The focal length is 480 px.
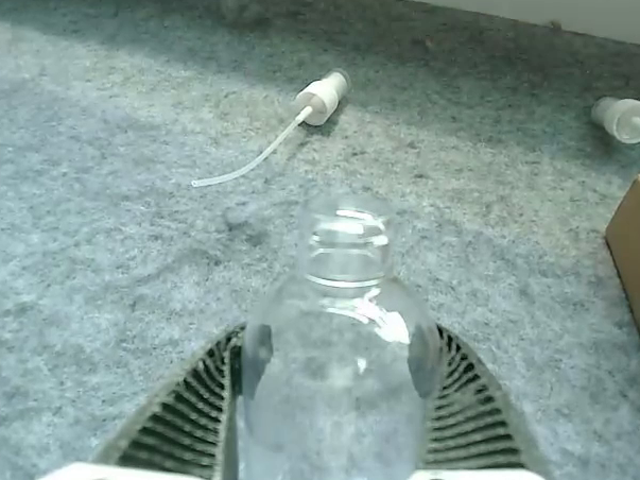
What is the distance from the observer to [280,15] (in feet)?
1.297

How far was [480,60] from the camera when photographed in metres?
0.351

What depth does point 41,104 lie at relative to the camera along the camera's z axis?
1.052 feet

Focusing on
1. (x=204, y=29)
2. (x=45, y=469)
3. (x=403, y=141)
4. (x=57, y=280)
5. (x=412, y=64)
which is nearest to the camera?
(x=45, y=469)

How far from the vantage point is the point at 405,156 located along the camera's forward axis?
0.286 meters

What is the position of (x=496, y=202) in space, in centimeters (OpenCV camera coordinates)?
(9.7, -2.1, 26.1)

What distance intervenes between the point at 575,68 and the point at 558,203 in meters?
0.144

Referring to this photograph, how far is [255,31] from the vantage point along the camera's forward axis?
0.379 meters

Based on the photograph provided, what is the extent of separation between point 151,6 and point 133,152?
186 millimetres

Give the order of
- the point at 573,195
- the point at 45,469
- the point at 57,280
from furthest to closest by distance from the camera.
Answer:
the point at 573,195 > the point at 57,280 > the point at 45,469

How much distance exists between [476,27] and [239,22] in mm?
190

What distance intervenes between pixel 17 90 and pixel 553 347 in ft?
1.188

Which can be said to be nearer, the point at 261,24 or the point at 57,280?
the point at 57,280

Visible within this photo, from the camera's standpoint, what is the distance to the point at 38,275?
0.233 meters

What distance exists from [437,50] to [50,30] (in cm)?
30.2

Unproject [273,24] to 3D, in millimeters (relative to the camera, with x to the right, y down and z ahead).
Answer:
(-37, -172, 385)

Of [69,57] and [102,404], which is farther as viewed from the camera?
[69,57]

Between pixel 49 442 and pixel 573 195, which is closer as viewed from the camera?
pixel 49 442

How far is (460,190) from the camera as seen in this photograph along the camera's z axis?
268mm

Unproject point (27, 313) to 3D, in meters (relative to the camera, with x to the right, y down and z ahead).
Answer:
(-0.131, 0.033, 0.220)

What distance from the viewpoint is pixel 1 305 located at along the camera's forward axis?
0.731 feet

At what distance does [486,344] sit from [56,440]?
0.176 meters

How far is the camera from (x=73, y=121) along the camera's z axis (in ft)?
1.013
